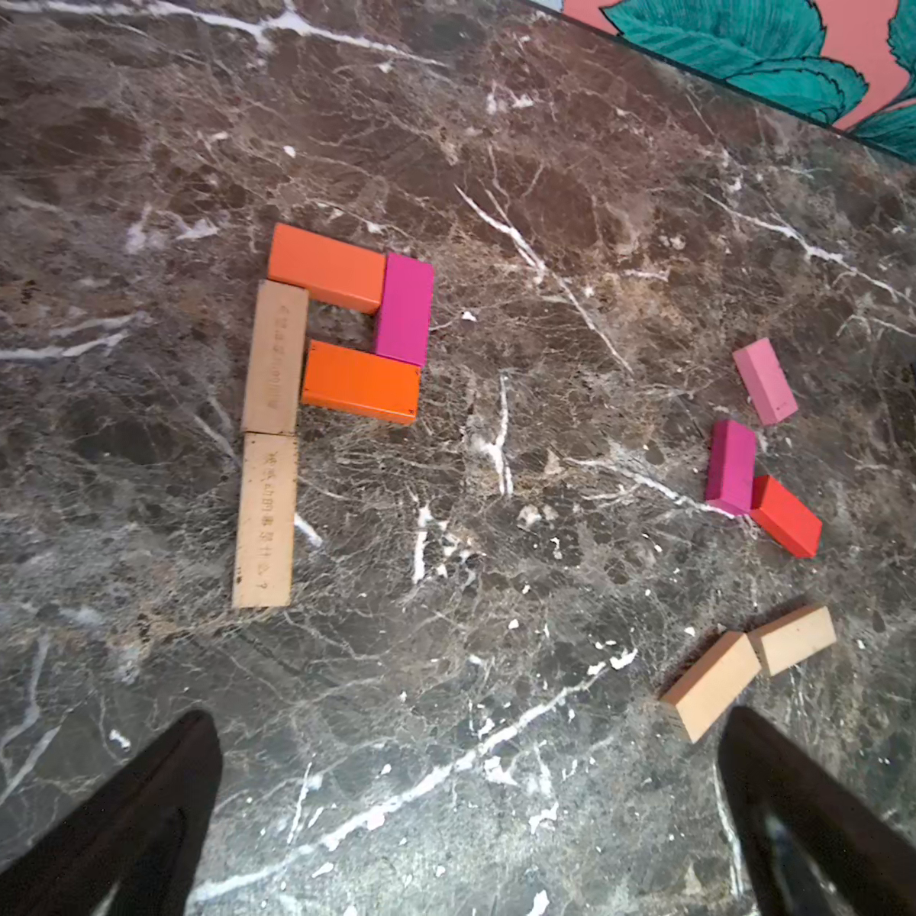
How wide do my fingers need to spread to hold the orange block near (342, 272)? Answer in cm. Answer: 3.3 centimeters
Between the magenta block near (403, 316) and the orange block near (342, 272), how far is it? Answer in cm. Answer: It comes to 3.9 centimeters.
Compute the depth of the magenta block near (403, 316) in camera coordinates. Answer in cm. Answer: Its depth is about 28.9 centimeters.
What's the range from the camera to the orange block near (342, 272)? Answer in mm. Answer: Roughly 280 millimeters.
